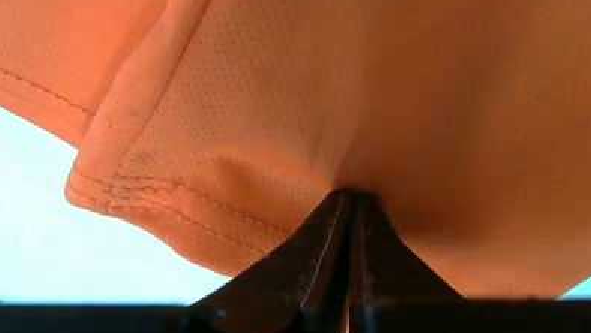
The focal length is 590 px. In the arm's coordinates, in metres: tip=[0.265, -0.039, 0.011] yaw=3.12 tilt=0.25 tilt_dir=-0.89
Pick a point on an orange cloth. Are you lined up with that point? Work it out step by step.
Orange cloth: at (537, 6)
Where the gripper would land: (361, 191)
Error right in the picture ≈ 0.034 m
Error up in the picture ≈ 0.058 m
Picture right, in the arm's axes = (cos(yaw), sin(yaw)) = (cos(3.12), sin(3.12)) = (-1.000, 0.022)
Picture up, in the arm's axes = (-sin(yaw), cos(yaw)) = (-0.022, -1.000)
Move = error right * picture right + error up * picture up = 0.034 * (-1.000, 0.022) + 0.058 * (-0.022, -1.000) = (-0.035, -0.057) m
Target = tip + move = (0.265, -0.039) + (-0.035, -0.057) = (0.230, -0.096) m
Distance to move = sqrt((-0.035)^2 + (-0.057)^2) = 0.067 m
Lined up (within 0.02 m)? 0.067 >= 0.02, so no
